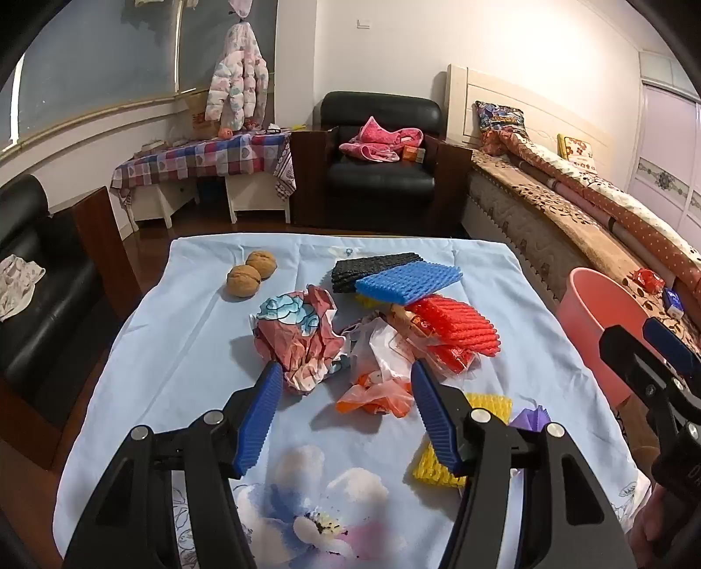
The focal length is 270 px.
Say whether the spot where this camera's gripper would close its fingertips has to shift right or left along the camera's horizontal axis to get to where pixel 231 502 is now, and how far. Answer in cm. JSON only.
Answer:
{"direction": "left", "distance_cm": 2.8}

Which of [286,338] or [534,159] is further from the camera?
[534,159]

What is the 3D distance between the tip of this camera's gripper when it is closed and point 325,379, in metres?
0.091

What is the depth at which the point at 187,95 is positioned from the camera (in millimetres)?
1208

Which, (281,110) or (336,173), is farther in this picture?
(281,110)

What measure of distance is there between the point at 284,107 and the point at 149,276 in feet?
4.607

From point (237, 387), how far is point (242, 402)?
13.1 cm

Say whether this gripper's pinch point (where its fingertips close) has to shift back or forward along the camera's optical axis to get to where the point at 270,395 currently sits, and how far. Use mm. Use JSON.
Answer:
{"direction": "back", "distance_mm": 30}

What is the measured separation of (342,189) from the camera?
1270 millimetres

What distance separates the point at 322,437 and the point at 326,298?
0.361ft

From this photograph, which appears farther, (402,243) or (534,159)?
(534,159)

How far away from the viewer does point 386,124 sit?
143.6 centimetres

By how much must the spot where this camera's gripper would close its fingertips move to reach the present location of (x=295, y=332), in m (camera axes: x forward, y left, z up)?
(0.070, 0.040, 0.008)

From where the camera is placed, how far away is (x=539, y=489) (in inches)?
1.81

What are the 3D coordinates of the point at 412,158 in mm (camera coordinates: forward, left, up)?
(1413, -378, 817)

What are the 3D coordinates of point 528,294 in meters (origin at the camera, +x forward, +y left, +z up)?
(0.299, -0.236, 0.003)

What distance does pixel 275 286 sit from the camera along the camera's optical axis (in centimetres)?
29.9

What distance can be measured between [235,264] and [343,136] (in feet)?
4.898

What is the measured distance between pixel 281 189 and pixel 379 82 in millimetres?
1098

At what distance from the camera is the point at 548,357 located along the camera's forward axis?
22.9 centimetres

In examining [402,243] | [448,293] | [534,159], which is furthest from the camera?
[534,159]

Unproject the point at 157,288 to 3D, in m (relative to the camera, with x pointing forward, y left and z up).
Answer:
(0.266, 0.230, 0.011)

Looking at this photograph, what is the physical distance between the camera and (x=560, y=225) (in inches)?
23.02

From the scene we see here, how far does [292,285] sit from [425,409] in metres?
0.233

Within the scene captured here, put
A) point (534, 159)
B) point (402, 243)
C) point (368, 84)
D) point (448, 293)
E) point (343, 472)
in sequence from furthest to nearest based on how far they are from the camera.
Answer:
point (368, 84) → point (534, 159) → point (402, 243) → point (448, 293) → point (343, 472)

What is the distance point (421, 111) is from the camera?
1.417 meters

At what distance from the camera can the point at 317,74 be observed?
1403mm
